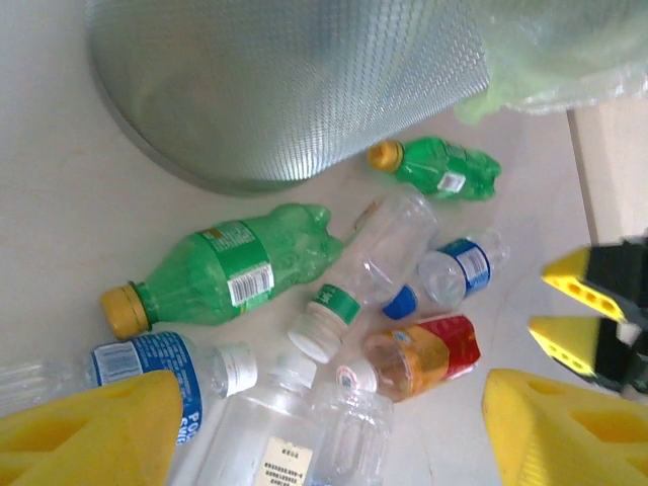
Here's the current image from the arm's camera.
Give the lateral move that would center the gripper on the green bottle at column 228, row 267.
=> 6.0 centimeters to the left.
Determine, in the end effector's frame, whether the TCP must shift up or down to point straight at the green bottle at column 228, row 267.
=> Down.
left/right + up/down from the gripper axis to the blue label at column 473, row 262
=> 13.8 centimeters to the right, 10.9 centimeters down.
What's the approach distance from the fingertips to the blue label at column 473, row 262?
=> 26.4 centimeters.
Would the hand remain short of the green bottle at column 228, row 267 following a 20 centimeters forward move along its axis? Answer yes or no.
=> No.
